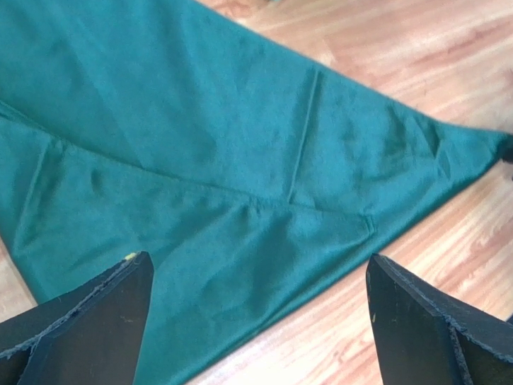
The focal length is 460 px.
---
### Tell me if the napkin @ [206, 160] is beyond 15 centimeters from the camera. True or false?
true

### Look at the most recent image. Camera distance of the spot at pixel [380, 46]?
44 centimeters

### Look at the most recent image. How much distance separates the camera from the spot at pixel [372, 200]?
39 centimeters

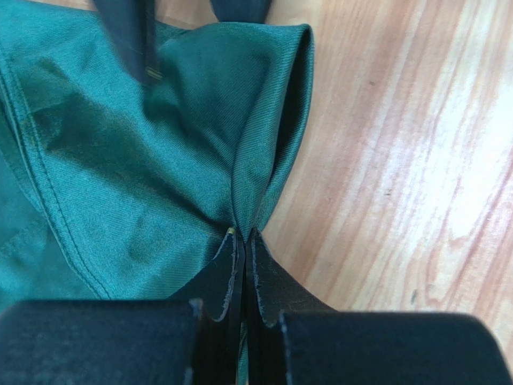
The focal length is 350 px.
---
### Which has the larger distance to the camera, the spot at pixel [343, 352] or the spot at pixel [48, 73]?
the spot at pixel [48, 73]

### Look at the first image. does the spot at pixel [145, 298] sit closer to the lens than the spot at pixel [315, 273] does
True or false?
true

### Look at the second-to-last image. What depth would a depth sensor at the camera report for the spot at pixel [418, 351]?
10 centimeters

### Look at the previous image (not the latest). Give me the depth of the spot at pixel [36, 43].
31 centimeters

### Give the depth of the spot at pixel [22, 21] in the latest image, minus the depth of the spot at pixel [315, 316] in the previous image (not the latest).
-16 centimeters

